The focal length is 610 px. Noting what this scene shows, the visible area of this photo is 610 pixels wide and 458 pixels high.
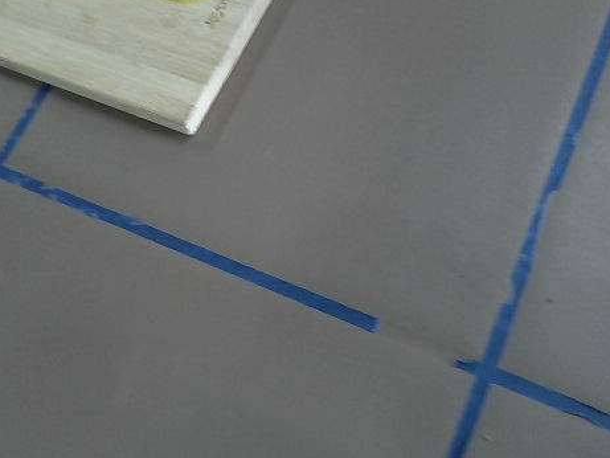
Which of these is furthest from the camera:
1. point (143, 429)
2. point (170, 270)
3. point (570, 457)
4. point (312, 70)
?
point (312, 70)

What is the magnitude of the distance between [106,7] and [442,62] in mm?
278

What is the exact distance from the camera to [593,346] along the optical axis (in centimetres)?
36.9

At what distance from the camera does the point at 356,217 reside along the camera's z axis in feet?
1.390

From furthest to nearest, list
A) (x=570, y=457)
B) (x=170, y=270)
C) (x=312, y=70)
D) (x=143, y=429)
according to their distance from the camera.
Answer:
(x=312, y=70) > (x=170, y=270) > (x=143, y=429) > (x=570, y=457)

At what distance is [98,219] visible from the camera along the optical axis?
1.484 ft

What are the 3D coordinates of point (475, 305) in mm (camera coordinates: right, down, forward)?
(108, 48, 389)

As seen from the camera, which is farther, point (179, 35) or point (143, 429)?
point (179, 35)

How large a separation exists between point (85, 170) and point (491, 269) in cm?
30.7

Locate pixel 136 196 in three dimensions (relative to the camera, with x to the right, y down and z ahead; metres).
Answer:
(-0.125, -0.024, 0.455)

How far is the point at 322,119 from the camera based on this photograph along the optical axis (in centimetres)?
45.8

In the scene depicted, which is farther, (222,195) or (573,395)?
(222,195)

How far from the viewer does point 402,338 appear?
1.270 feet

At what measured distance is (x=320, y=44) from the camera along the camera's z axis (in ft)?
1.589

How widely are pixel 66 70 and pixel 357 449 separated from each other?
36.3 cm

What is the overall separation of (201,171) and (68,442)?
0.680 ft

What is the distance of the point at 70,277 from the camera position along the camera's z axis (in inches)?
17.19

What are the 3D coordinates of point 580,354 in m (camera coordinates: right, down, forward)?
(0.166, 0.075, 0.369)

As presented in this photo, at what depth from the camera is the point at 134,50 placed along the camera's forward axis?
0.488m

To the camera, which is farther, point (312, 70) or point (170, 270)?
point (312, 70)

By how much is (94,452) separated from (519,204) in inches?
12.64

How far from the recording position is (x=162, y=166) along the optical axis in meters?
0.462

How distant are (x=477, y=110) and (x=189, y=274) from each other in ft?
0.771
